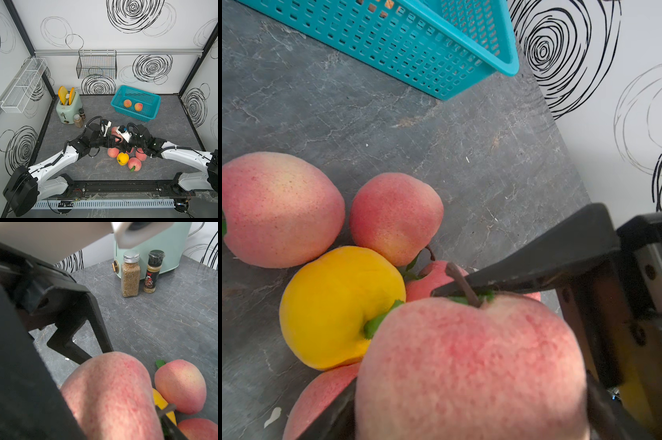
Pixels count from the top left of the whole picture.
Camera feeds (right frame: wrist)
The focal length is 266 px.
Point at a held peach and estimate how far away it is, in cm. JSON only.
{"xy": [470, 383], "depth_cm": 6.8}
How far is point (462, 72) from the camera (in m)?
0.32
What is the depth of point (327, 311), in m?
0.16
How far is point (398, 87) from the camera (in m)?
0.34
